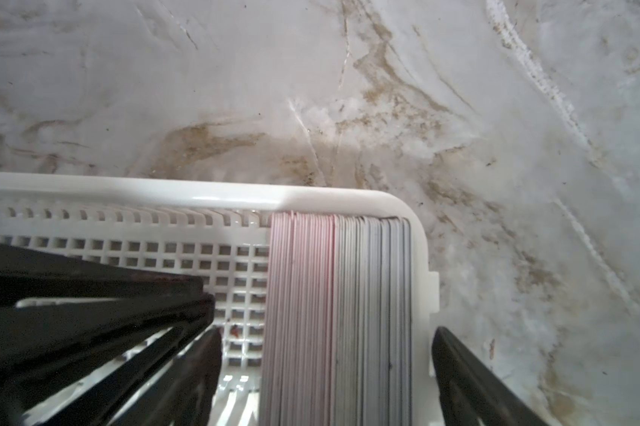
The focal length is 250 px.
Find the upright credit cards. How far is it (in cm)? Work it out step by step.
Location: (302, 306)
Opposite edges: (265, 319), (411, 319)
Size in pixels = 411 − 265 = 146 px
True size ≈ 4.5 cm
Distance = focal length × true size ÷ size in pixels = 250 × 4.5 ÷ 146 = 7.7 cm
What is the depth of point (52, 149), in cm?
14.2
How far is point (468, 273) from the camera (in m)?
0.136
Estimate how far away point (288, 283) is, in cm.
8.0
